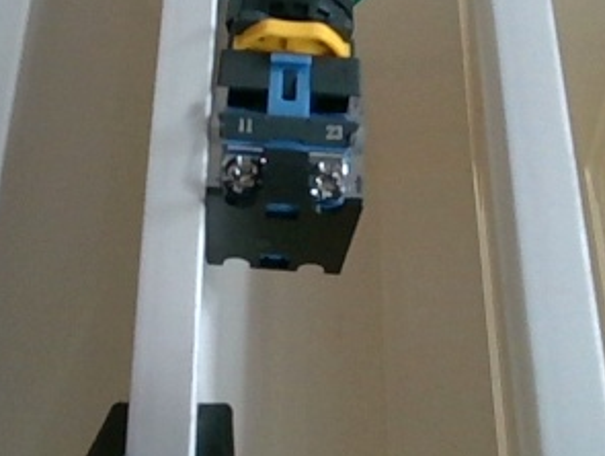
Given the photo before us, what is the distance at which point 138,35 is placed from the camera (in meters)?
0.264

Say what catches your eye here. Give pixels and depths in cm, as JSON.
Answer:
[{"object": "white wall", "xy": [187, 60], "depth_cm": 16.0}, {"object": "button", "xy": [288, 97], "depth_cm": 16.0}]

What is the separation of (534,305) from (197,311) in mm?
58

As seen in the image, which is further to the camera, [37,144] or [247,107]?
[37,144]

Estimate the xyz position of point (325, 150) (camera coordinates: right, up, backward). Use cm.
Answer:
(0.4, 1.5, -15.4)

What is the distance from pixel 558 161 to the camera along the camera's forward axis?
15.0 cm

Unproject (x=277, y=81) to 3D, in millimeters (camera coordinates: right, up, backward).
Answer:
(-5, 30, -158)

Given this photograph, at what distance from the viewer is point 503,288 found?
5.82 inches

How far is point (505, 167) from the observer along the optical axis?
15.3cm

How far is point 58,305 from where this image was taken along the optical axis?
8.53 inches

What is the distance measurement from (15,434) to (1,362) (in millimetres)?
18

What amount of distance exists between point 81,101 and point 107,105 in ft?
0.050

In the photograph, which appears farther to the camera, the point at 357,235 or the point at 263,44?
the point at 357,235

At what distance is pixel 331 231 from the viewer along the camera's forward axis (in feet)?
0.523

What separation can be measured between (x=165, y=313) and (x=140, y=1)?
161mm

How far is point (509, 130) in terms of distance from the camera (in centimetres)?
15.3

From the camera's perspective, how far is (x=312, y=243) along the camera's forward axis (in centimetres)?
16.3

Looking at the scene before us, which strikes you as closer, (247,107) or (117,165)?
(247,107)
